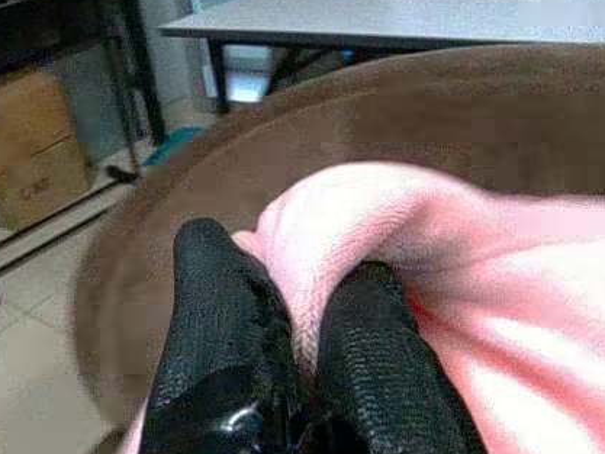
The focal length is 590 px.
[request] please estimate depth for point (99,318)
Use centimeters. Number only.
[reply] 59.7
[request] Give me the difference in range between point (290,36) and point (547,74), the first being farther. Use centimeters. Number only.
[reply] 23.9
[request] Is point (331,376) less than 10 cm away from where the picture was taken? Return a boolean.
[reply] True
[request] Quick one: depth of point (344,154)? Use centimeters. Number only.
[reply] 64.3
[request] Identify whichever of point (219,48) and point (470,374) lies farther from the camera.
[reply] point (219,48)
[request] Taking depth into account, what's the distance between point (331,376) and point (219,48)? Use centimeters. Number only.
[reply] 96.3
